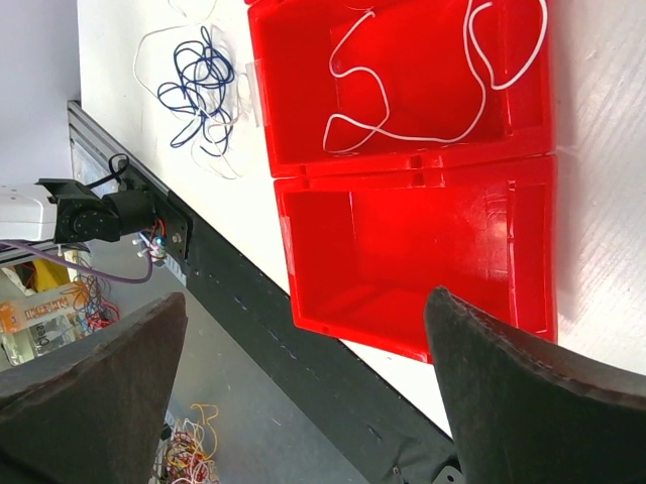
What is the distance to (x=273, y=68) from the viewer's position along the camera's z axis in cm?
30.8

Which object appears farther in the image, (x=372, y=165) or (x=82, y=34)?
(x=82, y=34)

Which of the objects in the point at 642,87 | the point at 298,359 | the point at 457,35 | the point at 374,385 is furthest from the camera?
the point at 298,359

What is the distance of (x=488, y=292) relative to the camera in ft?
1.044

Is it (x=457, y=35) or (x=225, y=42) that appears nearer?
(x=457, y=35)

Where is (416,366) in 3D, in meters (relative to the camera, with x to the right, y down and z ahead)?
(0.081, 0.109, 0.382)

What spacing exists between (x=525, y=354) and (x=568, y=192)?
8.45 inches

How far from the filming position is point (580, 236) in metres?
0.269

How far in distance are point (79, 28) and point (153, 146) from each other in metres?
0.260

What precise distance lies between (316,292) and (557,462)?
285mm

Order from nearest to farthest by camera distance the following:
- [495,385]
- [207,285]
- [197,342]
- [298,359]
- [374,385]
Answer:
1. [495,385]
2. [374,385]
3. [298,359]
4. [207,285]
5. [197,342]

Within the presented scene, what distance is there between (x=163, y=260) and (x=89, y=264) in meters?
0.327

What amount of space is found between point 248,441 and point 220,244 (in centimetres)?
30.1

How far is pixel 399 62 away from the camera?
317mm

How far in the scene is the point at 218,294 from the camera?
579 mm

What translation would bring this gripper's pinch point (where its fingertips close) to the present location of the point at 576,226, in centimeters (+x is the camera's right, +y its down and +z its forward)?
(16.1, -2.9, 12.0)

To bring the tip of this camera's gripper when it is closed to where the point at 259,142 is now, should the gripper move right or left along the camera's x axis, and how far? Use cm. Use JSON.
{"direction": "left", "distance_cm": 5.8}

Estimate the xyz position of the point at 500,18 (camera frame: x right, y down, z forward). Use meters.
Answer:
(0.092, -0.116, 0.229)

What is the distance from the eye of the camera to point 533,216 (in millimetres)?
250

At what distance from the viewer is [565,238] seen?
0.902 feet

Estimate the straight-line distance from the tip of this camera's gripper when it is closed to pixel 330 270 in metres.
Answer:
0.216

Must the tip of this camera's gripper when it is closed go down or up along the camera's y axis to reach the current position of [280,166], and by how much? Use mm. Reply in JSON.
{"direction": "up", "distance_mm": 74}

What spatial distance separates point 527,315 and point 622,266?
6.1 centimetres

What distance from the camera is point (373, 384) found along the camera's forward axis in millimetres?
425

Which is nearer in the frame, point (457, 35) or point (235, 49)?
point (457, 35)

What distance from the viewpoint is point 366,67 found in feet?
1.097

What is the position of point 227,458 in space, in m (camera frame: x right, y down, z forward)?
(-0.154, 0.350, 0.692)
